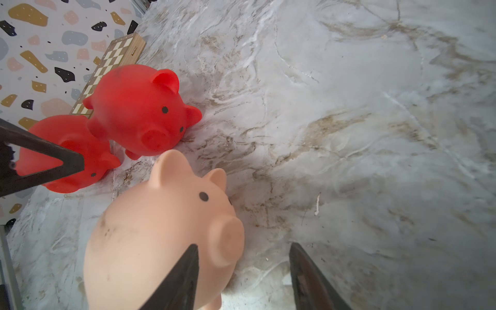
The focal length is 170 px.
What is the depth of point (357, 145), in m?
0.159
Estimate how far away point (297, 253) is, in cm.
8.4
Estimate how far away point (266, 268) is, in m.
0.155
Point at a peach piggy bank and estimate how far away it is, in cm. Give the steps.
Pixel: (176, 210)
Edges: (93, 229), (243, 229)
Apparent size = 243 − 93 = 150 px
Physical size ≈ 10.1 cm
Distance from the camera = focal length × physical size ÷ apparent size = 170 × 10.1 ÷ 150 = 11.4 cm
